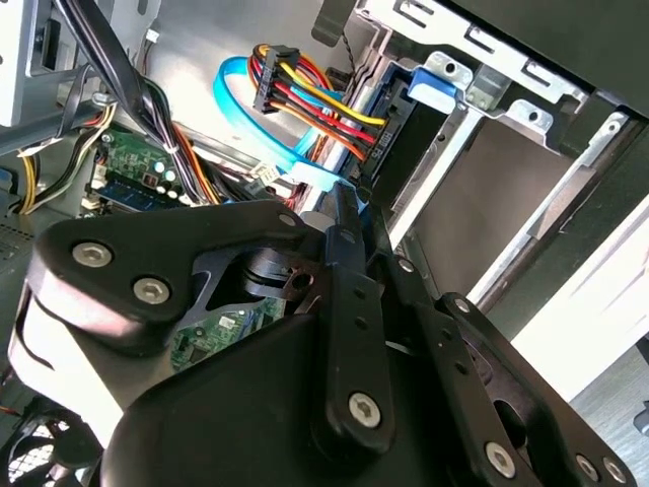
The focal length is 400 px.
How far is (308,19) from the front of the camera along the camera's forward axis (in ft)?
0.90

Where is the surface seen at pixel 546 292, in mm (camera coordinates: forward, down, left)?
(163, 21, -91)

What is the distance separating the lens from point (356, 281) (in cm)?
9.6

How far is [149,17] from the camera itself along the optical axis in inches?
8.81

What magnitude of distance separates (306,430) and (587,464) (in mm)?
57

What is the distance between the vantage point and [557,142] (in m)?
0.14

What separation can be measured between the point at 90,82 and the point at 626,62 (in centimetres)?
27.5

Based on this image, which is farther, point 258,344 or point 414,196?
point 414,196

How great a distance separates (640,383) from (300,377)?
6.519ft

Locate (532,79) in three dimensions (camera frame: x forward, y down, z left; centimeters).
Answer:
(13.1, -5.3, -6.9)

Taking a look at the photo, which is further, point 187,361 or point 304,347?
point 187,361

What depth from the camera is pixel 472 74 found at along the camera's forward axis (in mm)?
139

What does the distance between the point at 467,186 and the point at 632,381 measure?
1782 mm

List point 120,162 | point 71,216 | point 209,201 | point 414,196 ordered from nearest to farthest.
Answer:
point 414,196 < point 209,201 < point 120,162 < point 71,216

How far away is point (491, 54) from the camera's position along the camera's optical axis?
0.13m

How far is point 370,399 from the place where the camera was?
0.07 metres

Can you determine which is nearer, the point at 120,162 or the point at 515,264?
the point at 515,264

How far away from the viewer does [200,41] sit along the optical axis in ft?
0.93

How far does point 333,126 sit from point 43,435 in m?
0.35

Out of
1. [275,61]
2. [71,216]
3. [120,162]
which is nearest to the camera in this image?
[275,61]

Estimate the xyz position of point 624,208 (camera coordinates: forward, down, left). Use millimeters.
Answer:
(144, -12, -109)

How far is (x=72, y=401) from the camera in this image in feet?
0.23
